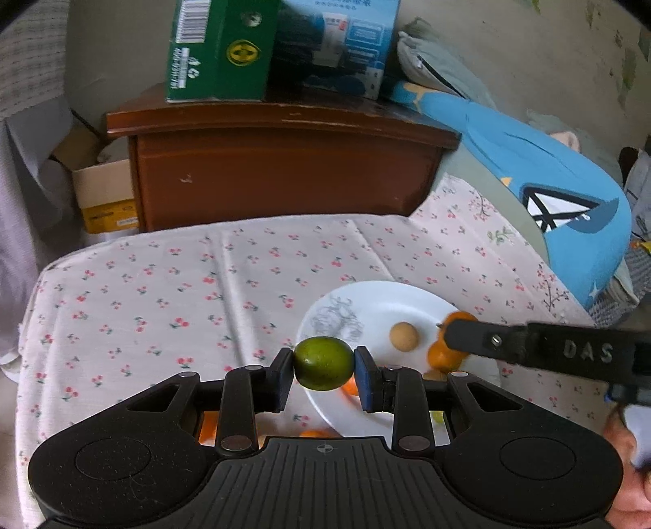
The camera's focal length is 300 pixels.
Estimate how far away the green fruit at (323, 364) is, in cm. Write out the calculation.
True size ≈ 2.8 cm
Endpoints: (322, 336), (325, 390)
Size in the image = √((325 − 322)² + (390 − 336)²) = 54 px
Depth = focal length × true size / size in the image = 300 × 2.8 / 54 = 15.6 cm
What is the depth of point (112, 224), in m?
0.440
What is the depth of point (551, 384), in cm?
26.8
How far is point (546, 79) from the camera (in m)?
0.736
